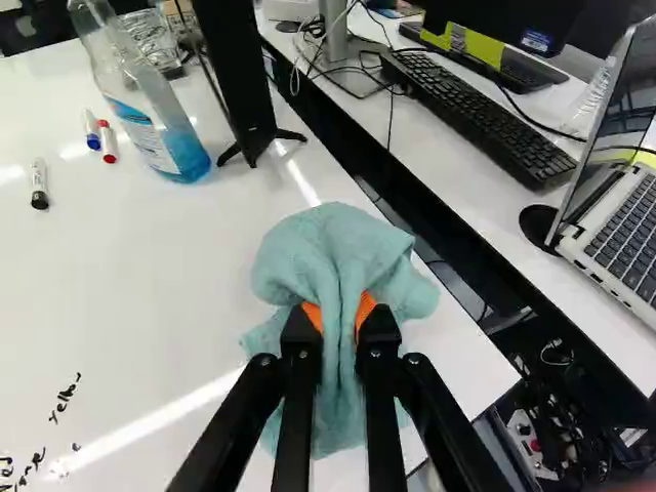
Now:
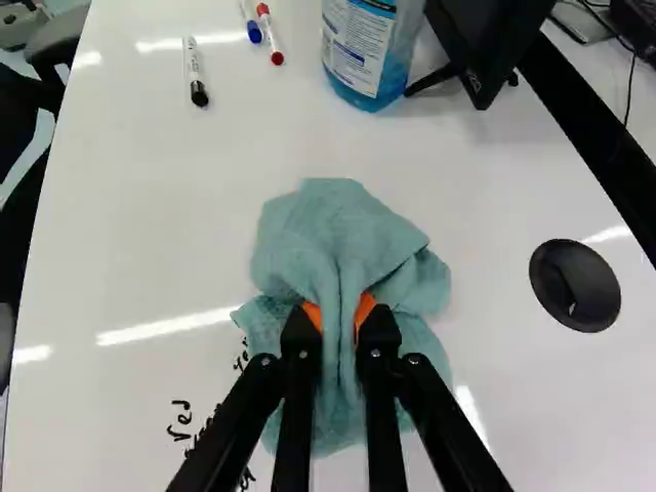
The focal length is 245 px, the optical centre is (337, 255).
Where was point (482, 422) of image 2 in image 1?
hidden
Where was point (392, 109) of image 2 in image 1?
[207, 177]
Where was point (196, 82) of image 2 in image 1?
[36, 192]
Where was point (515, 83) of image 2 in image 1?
[304, 140]
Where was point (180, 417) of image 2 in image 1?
[7, 470]
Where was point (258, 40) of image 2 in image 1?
[98, 147]
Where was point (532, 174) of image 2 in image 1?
[315, 202]
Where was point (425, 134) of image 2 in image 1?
[232, 191]
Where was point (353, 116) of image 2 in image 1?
[172, 189]
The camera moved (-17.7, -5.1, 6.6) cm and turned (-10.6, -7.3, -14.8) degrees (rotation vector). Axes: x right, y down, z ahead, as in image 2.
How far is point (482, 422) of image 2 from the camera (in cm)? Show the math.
Same point in image 1: hidden, so can't triangulate
Estimated depth ≈ 18.8 cm
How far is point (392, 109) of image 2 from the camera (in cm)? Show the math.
Same point in image 1: (207, 177)
Lens distortion: small
Corrected for the turn = (207, 177) rotated by (10.6, 7.3, 14.8) degrees = (265, 101)
Shift in x = 265 - 392 = -127 px
Pixels from centre = 265 - 337 = -72 px
Depth = (focal length · move right - pixels from centre · move ahead) / shift = (245 · (-17.7) - (-72) · 6.6) / (-127) = (-4336.5 - (-475.2)) / (-127) = -3861.3 / (-127) = 30.4 cm
